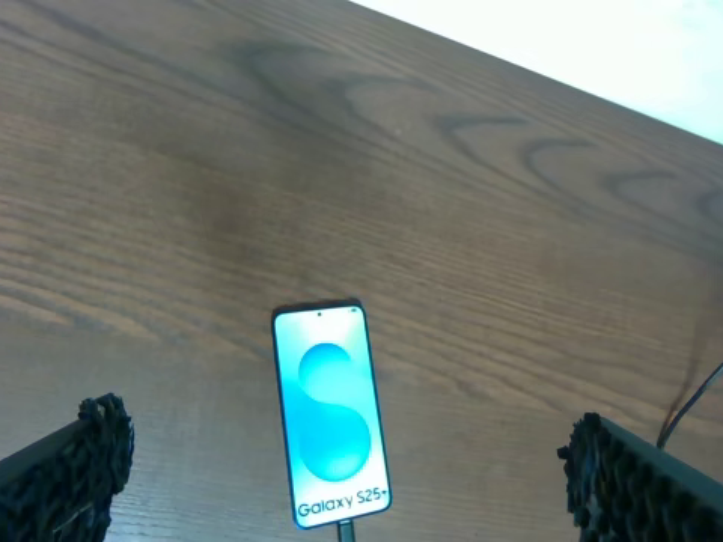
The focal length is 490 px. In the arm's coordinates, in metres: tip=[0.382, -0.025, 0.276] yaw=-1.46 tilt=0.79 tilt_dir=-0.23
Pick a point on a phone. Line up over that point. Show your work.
Phone: pixel (332, 414)
Spot straight below the gripper: (223, 417)
Gap right in the picture ≈ 0.079 m
Gap up in the picture ≈ 0.003 m
Picture right, in the arm's axes = (cos(yaw), sin(yaw)) = (cos(-1.46), sin(-1.46)) = (0.111, -0.994)
Picture up, in the arm's axes = (-sin(yaw), cos(yaw)) = (0.994, 0.111)
Move = gap right × picture right + gap up × picture up = 0.079 × (0.111, -0.994) + 0.003 × (0.994, 0.111) = (0.012, -0.078) m
Goal = tip + move = (0.382, -0.025) + (0.012, -0.078) = (0.394, -0.103) m
Length of the move = √(0.012² + (-0.078)²) = 0.079 m
Lined up already (within 0.02 m)? 0.079 ≥ 0.02, so no
